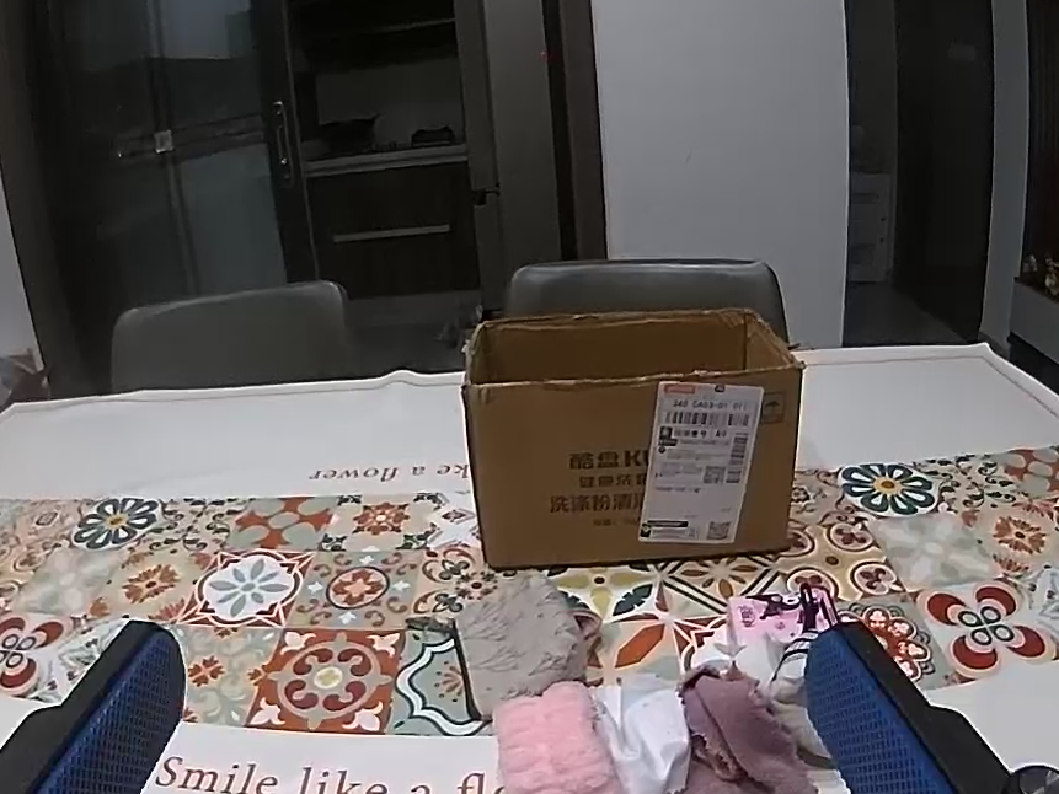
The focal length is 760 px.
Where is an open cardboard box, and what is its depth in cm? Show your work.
Location: (632, 438)
Opposite edges: (468, 445), (797, 431)
Span in pixels = √((797 − 468)² + (445 − 431)²) = 329 px
Real span ≈ 22.9 cm
Depth = focal length × real span ÷ span in pixels = 760 × 22.9 ÷ 329 = 52.9 cm
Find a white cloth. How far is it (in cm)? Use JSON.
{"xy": [652, 734], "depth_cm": 36.7}
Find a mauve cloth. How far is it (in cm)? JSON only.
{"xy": [749, 777], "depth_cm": 33.8}
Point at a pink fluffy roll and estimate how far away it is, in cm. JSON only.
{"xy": [562, 760], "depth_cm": 32.9}
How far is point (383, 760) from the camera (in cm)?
39.9
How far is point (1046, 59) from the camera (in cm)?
195.4
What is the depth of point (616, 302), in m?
0.957
